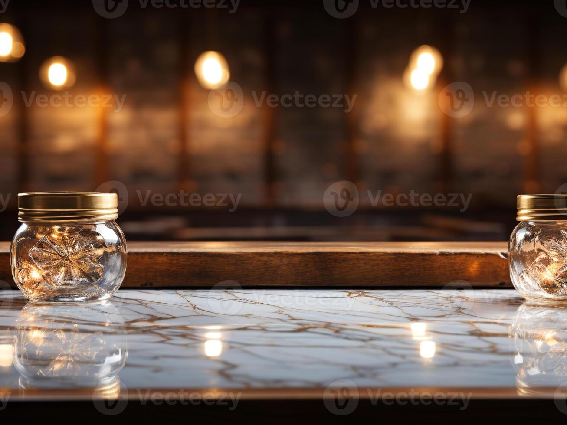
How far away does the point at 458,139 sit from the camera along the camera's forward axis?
5.25 m

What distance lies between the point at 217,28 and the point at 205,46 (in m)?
0.20

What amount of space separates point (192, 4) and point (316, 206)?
7.27 ft

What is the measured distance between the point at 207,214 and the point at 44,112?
1.77m

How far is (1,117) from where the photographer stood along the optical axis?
543cm

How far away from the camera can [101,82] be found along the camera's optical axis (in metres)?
5.38

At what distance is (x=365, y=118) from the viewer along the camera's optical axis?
5.32 m

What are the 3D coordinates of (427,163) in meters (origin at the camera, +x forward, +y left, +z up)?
(5.29, -1.37, 0.46)

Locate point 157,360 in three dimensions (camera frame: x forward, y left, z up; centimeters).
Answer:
(64, 14, -17)

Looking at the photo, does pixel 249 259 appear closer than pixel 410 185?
Yes

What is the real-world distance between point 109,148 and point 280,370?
5.12 metres

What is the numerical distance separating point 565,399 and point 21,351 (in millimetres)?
606

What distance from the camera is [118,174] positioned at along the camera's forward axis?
17.7 ft

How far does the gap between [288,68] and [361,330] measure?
479 cm

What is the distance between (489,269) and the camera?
121 cm

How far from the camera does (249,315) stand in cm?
93

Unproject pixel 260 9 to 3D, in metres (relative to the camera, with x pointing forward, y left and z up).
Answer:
(5.33, 0.22, 1.91)

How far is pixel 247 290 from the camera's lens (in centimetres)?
122

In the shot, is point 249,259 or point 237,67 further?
point 237,67

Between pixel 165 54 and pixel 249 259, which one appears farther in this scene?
pixel 165 54

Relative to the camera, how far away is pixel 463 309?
0.96 m
